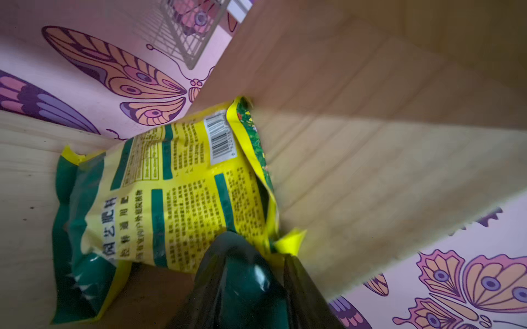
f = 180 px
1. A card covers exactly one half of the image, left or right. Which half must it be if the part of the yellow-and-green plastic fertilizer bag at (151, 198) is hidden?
Left
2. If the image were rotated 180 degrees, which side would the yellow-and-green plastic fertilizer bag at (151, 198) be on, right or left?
Right
